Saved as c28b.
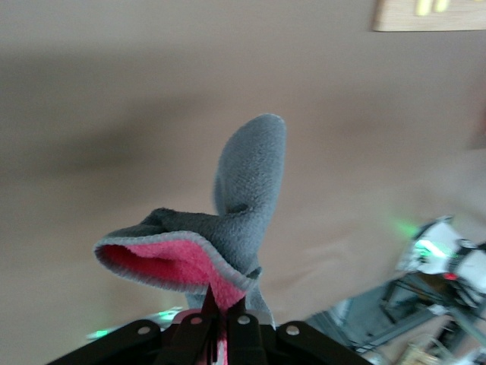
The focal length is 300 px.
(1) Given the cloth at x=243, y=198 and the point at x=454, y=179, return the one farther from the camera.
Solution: the point at x=454, y=179
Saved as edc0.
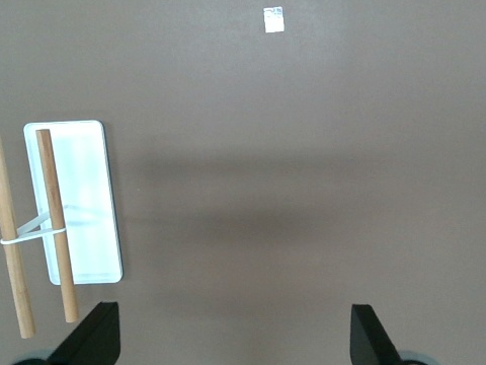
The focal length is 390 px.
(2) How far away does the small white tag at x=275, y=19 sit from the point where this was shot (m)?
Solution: 0.498 metres
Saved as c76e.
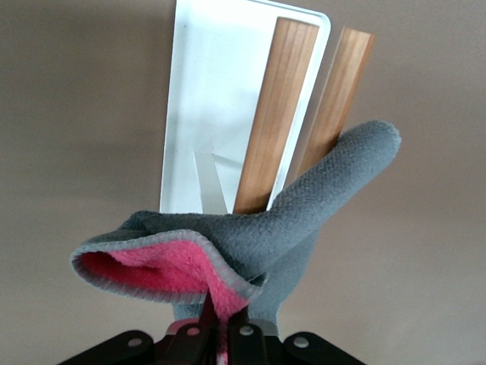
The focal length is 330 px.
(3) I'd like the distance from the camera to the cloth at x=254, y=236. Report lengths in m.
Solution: 0.127 metres
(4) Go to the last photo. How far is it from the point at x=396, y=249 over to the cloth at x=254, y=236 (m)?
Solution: 0.326 metres
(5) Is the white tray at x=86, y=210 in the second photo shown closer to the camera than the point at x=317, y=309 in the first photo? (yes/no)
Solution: yes
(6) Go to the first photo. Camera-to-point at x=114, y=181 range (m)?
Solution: 0.482 metres
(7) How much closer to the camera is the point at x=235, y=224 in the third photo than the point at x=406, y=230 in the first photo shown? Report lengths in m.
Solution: 0.865 metres
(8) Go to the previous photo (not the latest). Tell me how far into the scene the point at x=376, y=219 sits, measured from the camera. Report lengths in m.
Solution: 0.563 metres
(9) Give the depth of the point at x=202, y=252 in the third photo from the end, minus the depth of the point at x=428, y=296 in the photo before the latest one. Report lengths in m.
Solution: -0.461 metres
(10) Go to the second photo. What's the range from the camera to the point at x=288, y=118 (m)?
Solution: 0.531 metres
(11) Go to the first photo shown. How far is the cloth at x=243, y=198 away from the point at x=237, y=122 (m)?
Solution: 0.402 metres
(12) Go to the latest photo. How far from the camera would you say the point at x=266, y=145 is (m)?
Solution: 0.123 metres
